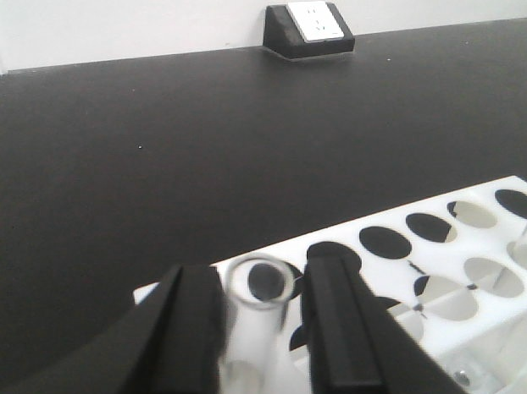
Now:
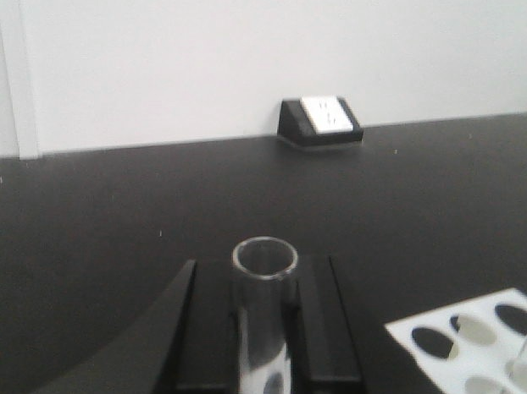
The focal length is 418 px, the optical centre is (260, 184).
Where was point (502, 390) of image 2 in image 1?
[503, 268]
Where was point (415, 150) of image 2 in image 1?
[409, 57]
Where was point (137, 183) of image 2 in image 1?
[113, 98]
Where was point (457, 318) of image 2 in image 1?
[454, 204]
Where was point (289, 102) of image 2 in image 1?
[274, 8]
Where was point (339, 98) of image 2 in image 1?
[328, 3]
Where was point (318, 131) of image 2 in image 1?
[307, 40]
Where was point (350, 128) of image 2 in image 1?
[341, 36]
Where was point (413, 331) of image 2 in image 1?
[408, 216]
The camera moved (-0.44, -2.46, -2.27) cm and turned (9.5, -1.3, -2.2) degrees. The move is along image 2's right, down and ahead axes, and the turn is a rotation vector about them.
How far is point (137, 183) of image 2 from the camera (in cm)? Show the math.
Match in image 1: (113, 98)
Lens distortion: small
Corrected for the turn = (113, 98) rotated by (-9.5, 1.3, 2.2) degrees = (129, 164)
Shift in y = 164 - 183 = -19 px
Pixels from centre = 164 - 184 = -20 px
Depth = (focal length * move down - pixels from centre * move ahead) / shift = (418 * (-2.46) - (-20) * (-2.27)) / (-19) = (-1028.28 - 45.4) / (-19) = -1073.68 / (-19) = 56.5 cm
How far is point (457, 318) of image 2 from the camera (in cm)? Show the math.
Match in image 1: (454, 204)
Lens distortion: small
Corrected for the turn = (454, 204) rotated by (-9.5, 1.3, 2.2) degrees = (468, 283)
Shift in y = 283 - 318 = -35 px
Pixels from centre = 283 - 184 = 99 px
Depth = (focal length * move down - pixels from centre * move ahead) / shift = (418 * (-2.46) - 99 * (-2.27)) / (-35) = (-1028.28 - (-224.73)) / (-35) = -803.55 / (-35) = 23.0 cm
